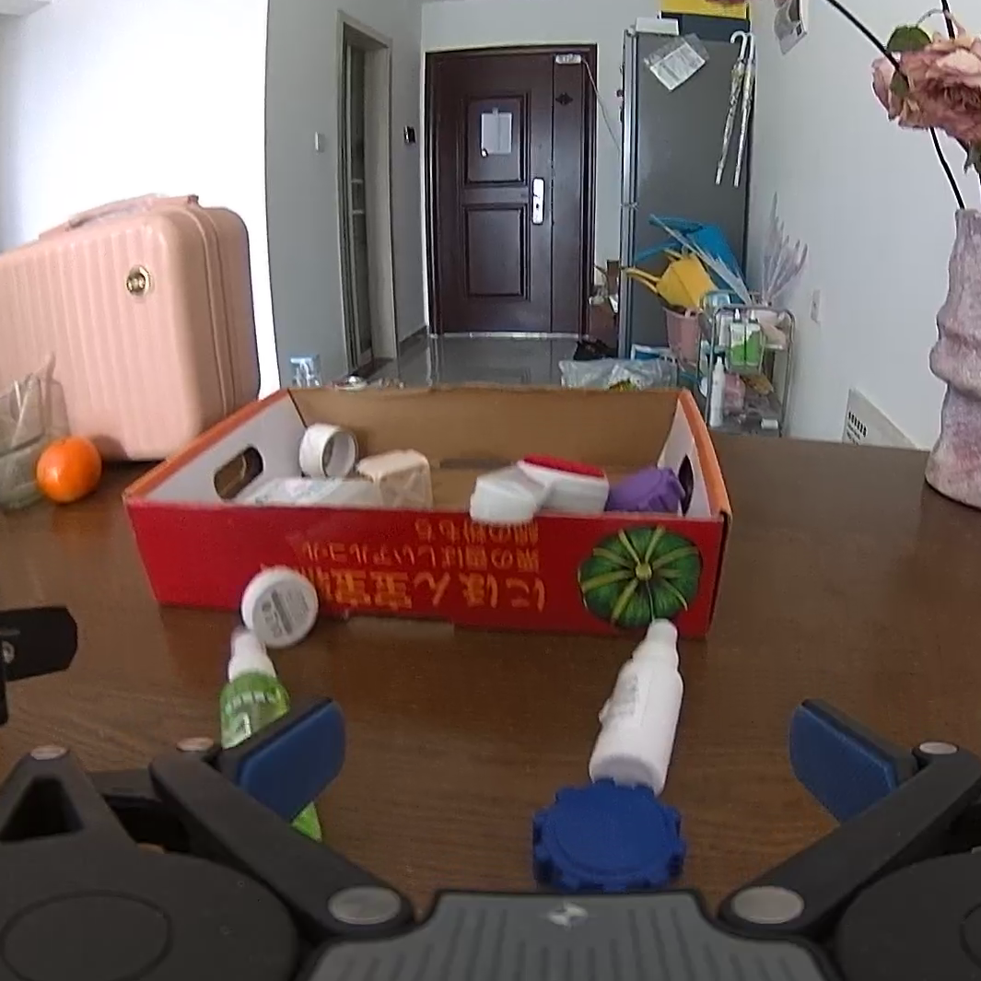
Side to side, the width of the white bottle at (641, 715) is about 28 mm.
